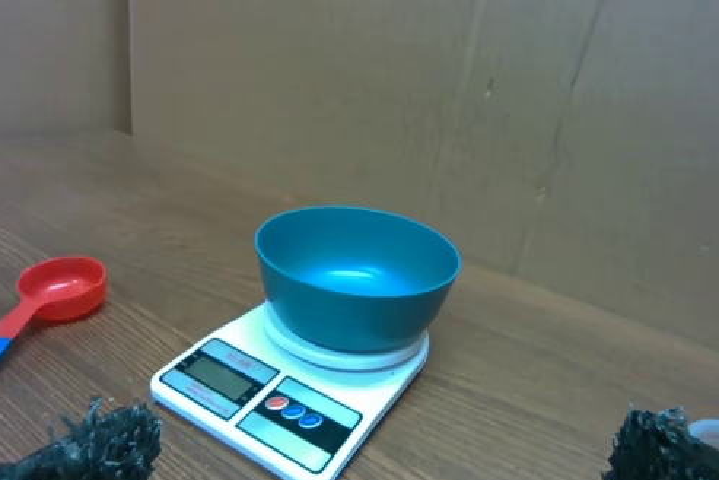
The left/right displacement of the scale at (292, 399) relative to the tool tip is 7 centimetres left.
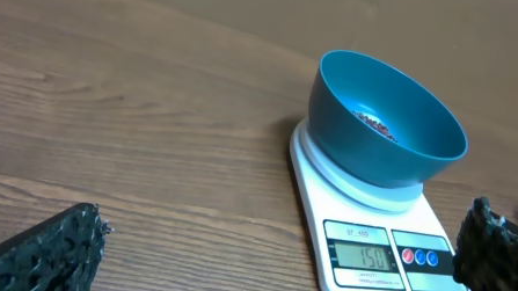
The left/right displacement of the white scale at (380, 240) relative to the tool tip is 8 centimetres right.
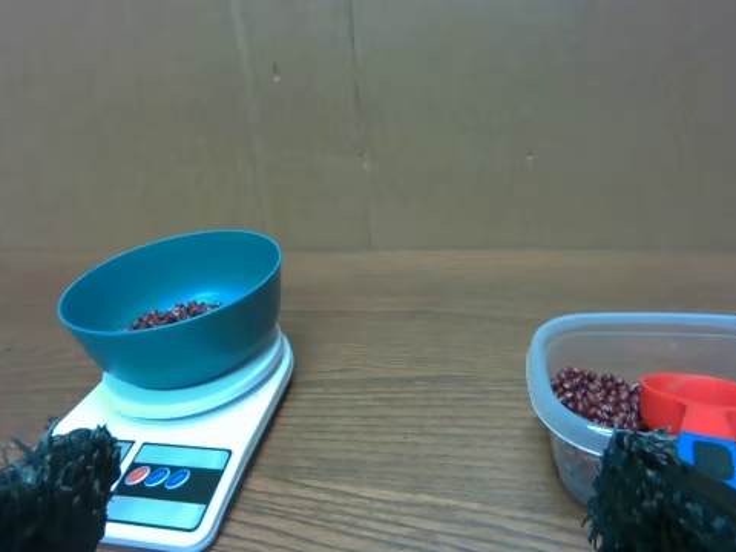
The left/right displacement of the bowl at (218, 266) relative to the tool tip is 14 centimetres left.
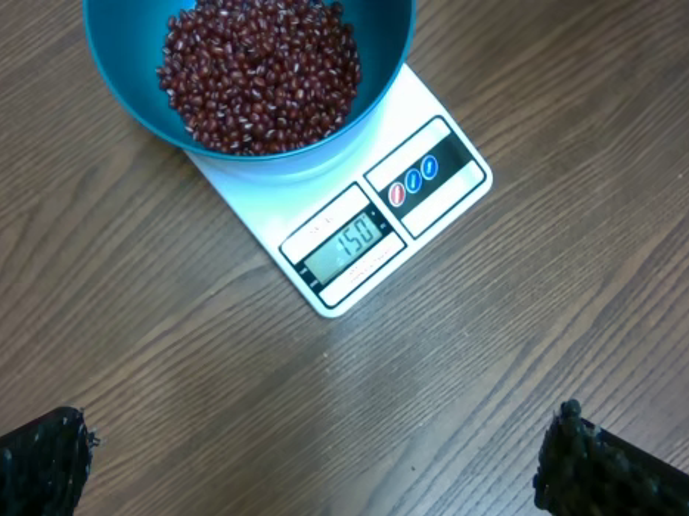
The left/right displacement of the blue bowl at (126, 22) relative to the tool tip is 11 centimetres left.
